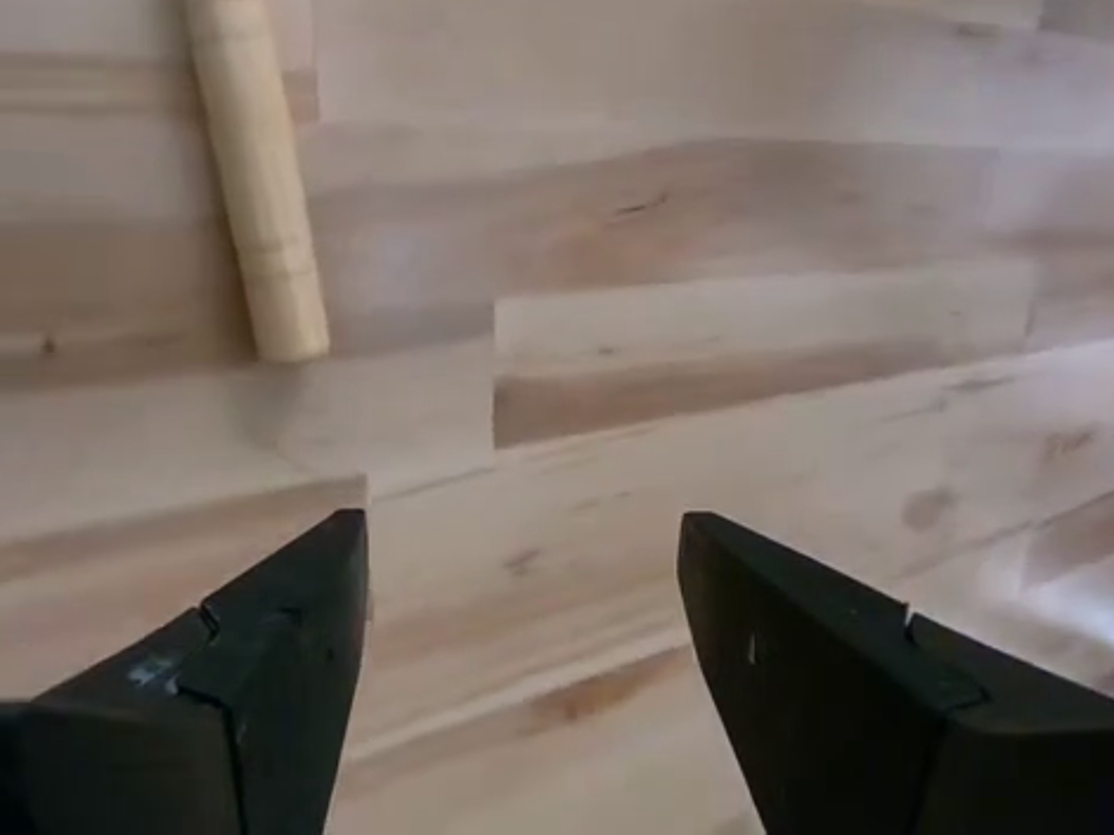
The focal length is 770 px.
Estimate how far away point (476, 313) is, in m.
0.216
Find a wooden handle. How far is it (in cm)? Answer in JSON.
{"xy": [249, 121], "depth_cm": 16.7}
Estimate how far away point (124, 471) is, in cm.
18.1
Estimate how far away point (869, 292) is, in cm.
29.6
